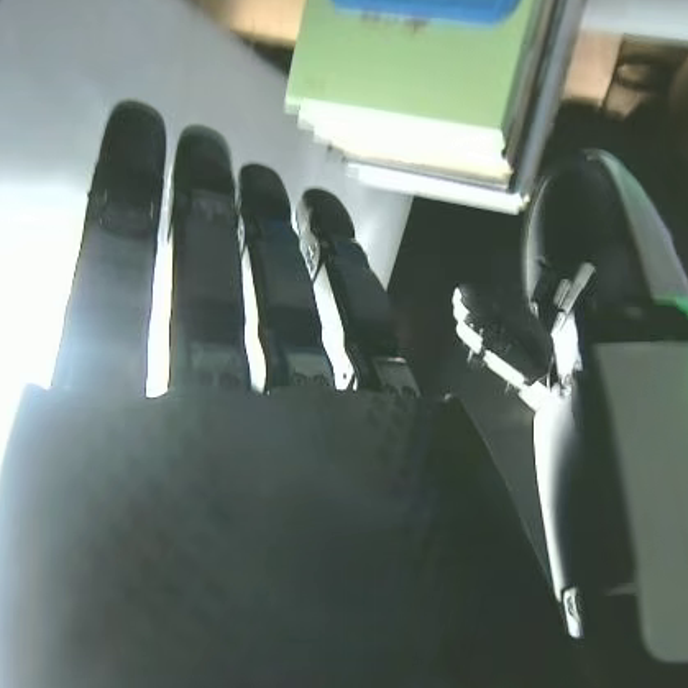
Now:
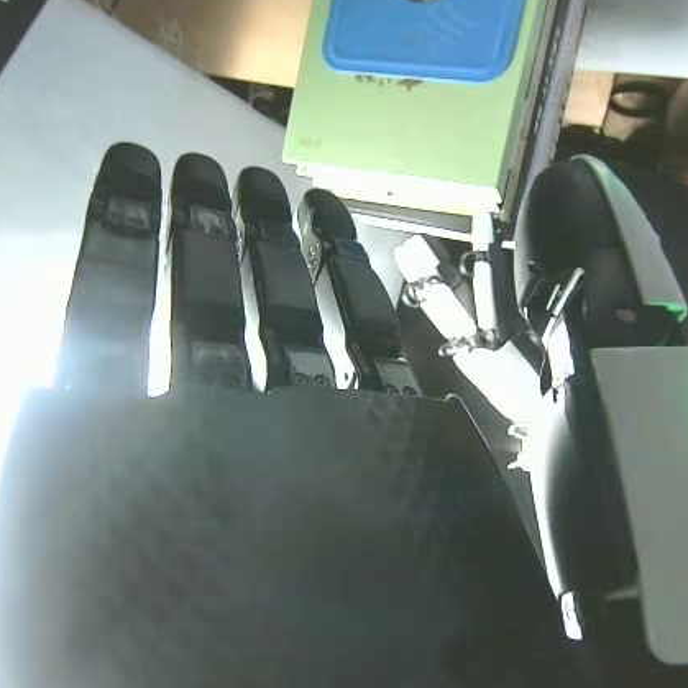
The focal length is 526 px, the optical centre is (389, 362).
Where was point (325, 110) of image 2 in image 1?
[329, 50]
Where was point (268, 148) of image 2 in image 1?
[270, 102]
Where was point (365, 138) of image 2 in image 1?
[368, 79]
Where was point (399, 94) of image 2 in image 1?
[405, 35]
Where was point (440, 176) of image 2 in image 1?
[443, 118]
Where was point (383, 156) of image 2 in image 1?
[386, 97]
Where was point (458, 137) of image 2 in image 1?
[462, 79]
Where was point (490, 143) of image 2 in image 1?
[493, 86]
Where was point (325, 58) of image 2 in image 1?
out of view
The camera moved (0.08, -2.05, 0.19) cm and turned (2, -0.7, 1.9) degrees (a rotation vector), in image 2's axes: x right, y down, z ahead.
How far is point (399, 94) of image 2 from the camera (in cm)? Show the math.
Match in image 1: (405, 35)
Lens distortion: too large to triangulate
Estimated depth ≈ 27.0 cm
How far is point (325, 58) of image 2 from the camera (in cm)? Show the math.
Match in image 1: out of view, so can't triangulate
Estimated depth ≈ 28.3 cm
